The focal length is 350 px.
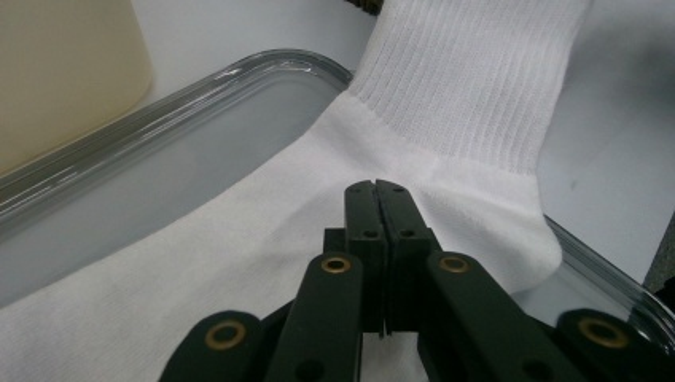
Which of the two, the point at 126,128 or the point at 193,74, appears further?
the point at 193,74

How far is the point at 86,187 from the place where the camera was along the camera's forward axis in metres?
0.119

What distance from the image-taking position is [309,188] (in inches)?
4.29

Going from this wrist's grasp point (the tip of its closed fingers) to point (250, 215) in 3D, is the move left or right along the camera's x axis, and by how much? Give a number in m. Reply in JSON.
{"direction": "left", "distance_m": 0.036}

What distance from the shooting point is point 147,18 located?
16.8 cm

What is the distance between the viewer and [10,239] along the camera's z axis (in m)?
0.107

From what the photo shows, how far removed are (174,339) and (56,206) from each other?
68mm

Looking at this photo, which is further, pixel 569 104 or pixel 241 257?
pixel 569 104

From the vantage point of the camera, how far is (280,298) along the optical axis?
0.093 metres

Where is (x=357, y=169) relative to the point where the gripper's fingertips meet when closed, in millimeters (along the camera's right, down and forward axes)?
(-3, -15, 1)

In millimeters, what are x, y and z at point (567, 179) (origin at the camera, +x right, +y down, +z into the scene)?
(97, -5, 145)

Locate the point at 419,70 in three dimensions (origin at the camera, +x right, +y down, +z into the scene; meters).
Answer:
(0.027, -0.040, 0.115)

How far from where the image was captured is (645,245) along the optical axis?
0.131m

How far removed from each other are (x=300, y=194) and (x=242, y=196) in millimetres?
18

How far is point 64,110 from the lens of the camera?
0.374 ft

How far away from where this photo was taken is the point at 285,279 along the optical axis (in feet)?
0.314

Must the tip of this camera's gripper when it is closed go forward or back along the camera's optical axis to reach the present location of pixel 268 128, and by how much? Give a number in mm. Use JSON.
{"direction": "forward", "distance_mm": 27}

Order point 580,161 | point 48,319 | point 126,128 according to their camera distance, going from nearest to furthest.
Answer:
point 48,319 < point 126,128 < point 580,161

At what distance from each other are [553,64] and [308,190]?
0.088m

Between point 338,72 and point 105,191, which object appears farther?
point 338,72

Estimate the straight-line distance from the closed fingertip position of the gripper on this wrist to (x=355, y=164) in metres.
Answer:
0.017

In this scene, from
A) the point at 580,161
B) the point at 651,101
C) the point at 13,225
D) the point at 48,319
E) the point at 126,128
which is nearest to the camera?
the point at 48,319

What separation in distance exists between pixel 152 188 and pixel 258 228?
48 millimetres

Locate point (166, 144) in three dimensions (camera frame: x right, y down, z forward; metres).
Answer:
(-0.066, -0.018, 0.132)

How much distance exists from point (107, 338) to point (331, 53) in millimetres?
145

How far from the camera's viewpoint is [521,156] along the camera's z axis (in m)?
0.112

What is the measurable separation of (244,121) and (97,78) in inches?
2.00
